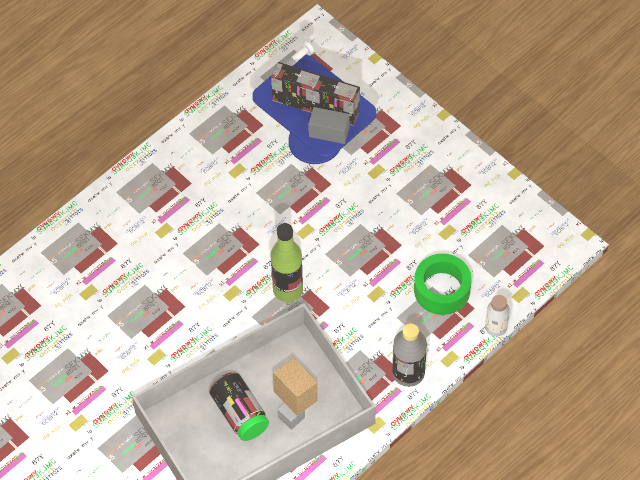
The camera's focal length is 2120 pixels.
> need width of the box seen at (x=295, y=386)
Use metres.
0.10 metres
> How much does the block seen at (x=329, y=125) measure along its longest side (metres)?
0.08 metres
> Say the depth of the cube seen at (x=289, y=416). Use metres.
4.01 metres
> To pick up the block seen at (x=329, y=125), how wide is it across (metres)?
0.06 metres
